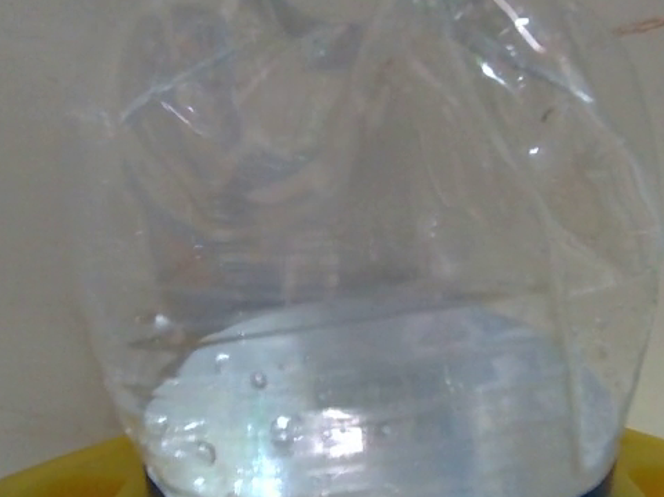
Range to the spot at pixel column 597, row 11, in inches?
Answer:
Its depth is about 4.0 in.
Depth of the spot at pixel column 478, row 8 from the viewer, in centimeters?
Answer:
Depth: 9.8 cm.
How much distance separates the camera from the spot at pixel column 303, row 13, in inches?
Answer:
3.7 in from the camera.
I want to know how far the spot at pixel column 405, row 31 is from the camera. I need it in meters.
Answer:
I'd estimate 0.096 m.
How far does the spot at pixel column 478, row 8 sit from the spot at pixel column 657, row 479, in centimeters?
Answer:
roughly 8.2 cm
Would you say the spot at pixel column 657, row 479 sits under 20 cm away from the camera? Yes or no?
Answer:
Yes.
